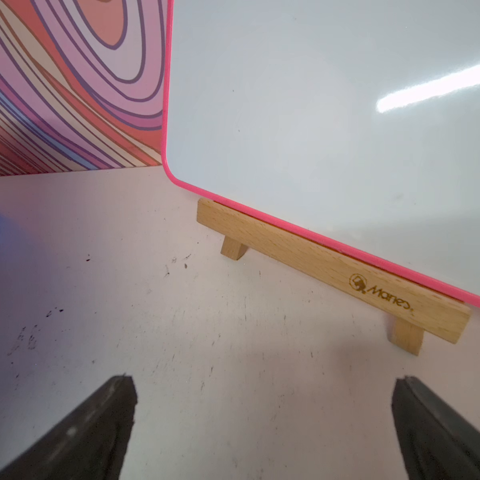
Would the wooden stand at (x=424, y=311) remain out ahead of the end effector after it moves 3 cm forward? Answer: yes
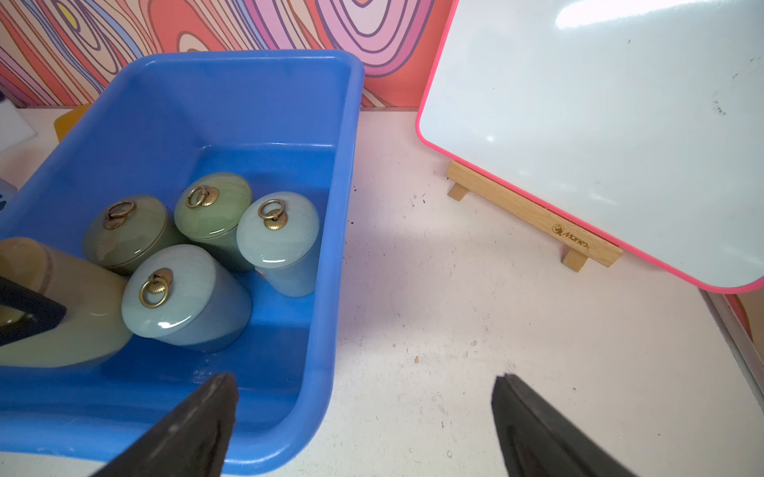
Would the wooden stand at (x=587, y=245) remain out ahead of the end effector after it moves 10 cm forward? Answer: yes
